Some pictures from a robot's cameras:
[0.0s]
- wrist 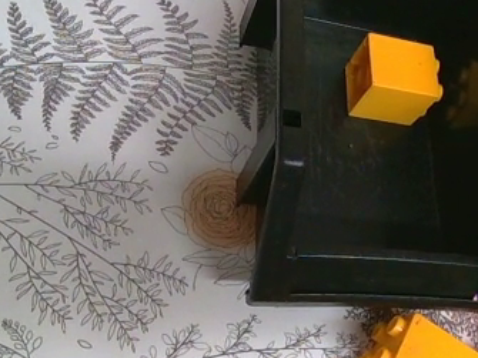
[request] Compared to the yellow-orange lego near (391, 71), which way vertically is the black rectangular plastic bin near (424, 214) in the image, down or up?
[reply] Down
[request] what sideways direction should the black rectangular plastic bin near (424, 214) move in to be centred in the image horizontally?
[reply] Left
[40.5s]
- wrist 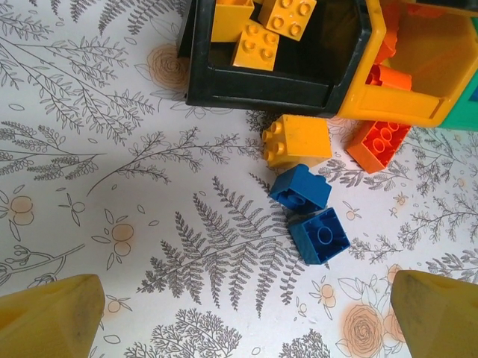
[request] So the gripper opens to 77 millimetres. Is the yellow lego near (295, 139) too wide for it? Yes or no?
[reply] No
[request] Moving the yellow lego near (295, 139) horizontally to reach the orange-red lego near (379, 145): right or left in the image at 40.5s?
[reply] Right
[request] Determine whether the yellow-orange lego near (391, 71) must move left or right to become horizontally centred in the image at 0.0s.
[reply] Left
